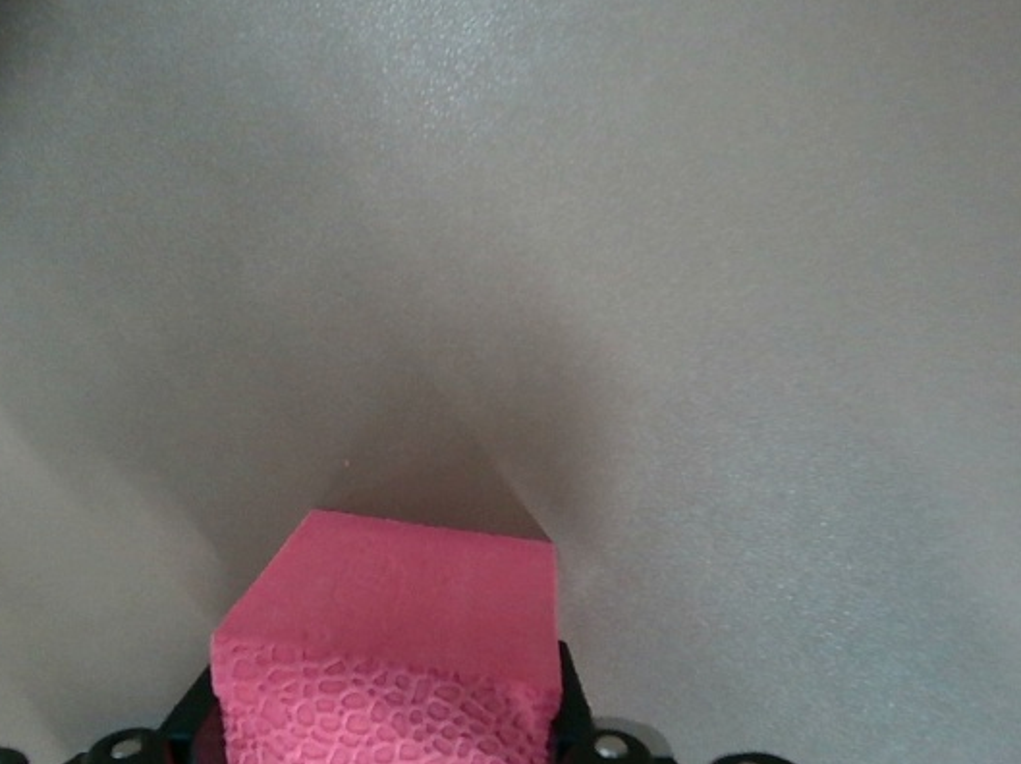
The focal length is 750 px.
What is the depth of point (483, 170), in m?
0.160
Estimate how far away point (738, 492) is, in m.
0.169
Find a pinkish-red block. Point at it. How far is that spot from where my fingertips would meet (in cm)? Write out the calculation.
Where the fingertips would meet: pixel (393, 703), depth ≈ 16.4 cm
Pinkish-red block: pixel (385, 664), depth ≈ 12.6 cm
Ahead = object depth - fingertip depth = 12.6 - 16.4 = -3.8 cm
Right of the fingertips ≈ 0.1 cm
Down from the fingertips ≈ -2.1 cm
Total distance = sqrt(ahead^2 + right^2 + down^2) = sqrt((-3.8)^2 + 0.1^2 + (-2.1)^2) = 4.3 cm
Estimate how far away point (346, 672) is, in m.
0.127
